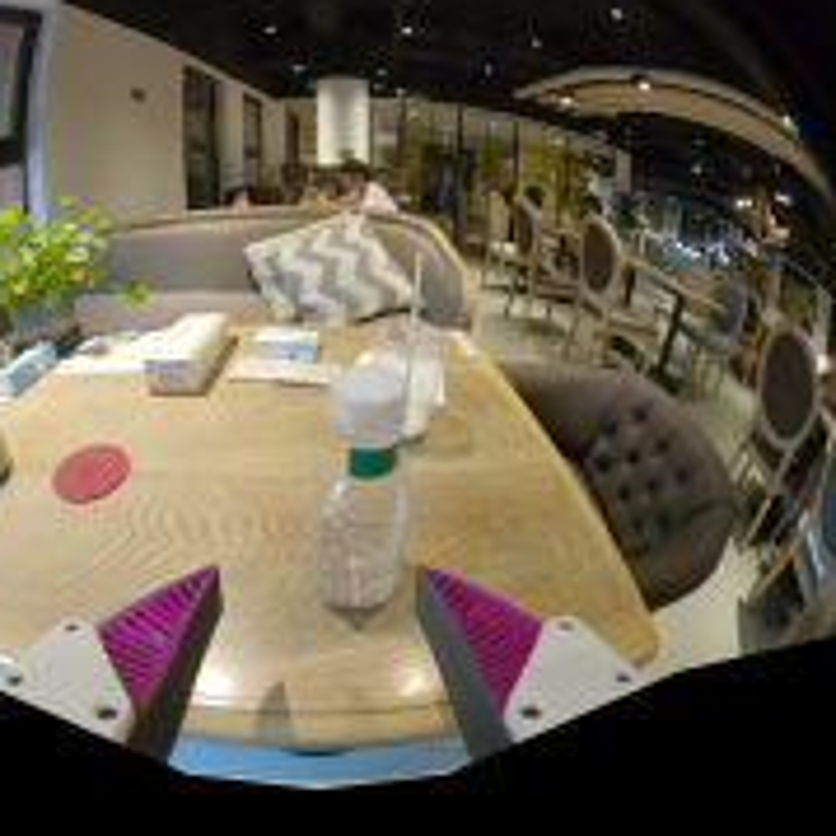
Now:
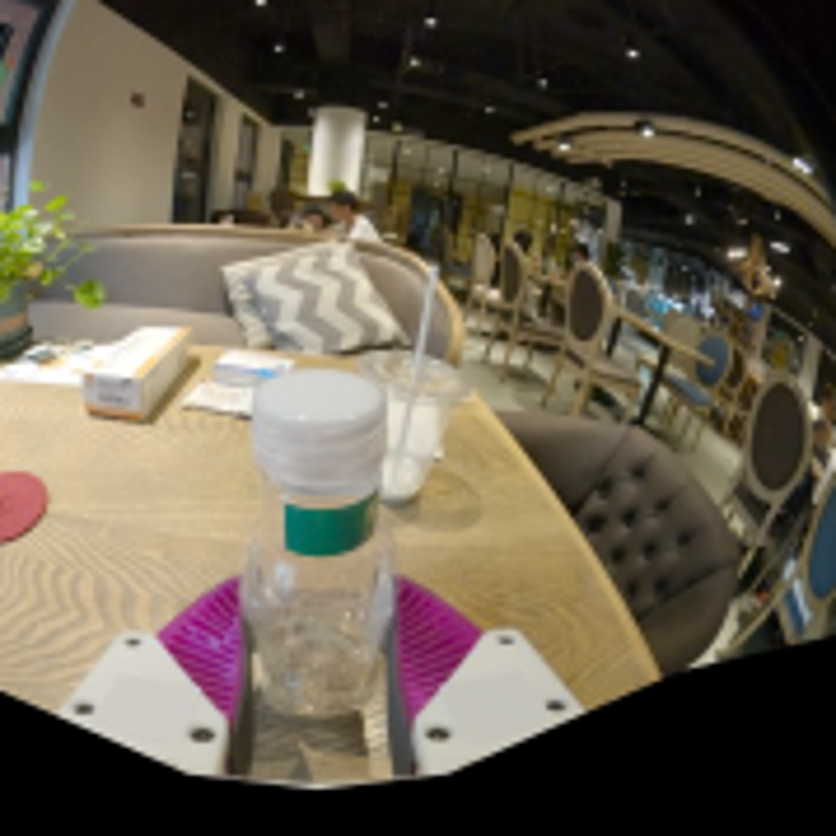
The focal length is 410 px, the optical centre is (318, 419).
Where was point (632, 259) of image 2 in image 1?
[646, 207]
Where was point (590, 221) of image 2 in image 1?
[601, 172]
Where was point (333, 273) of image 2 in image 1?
[350, 245]
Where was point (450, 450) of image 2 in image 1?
[452, 398]
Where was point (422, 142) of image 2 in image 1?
[426, 104]
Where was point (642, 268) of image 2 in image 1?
[656, 216]
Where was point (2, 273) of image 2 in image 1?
[49, 282]
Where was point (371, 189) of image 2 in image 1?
[381, 152]
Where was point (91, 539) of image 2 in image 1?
[170, 486]
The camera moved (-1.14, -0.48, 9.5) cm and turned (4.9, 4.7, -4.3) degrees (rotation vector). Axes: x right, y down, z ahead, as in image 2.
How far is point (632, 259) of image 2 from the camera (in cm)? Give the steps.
Match in image 1: (646, 207)
Lens distortion: too large to triangulate
Depth ≈ 446.4 cm
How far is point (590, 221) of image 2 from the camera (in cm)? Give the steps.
Match in image 1: (601, 172)
Lens distortion: too large to triangulate
Depth ≈ 493.3 cm
